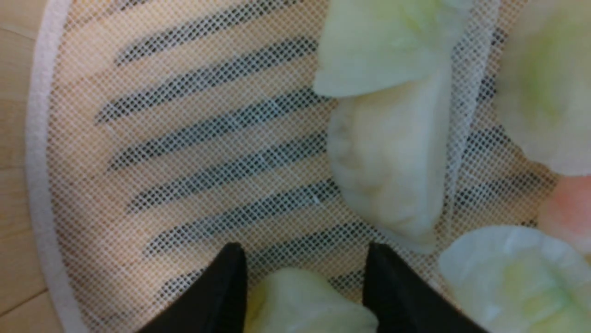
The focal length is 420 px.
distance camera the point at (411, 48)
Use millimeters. 96 millimeters
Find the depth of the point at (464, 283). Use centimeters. 10.5 centimeters
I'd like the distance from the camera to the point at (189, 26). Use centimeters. 11.5 centimeters
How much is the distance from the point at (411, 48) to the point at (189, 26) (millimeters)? 60 millimeters
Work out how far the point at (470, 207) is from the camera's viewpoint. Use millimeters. 113 millimeters
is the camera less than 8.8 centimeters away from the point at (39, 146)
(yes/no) no
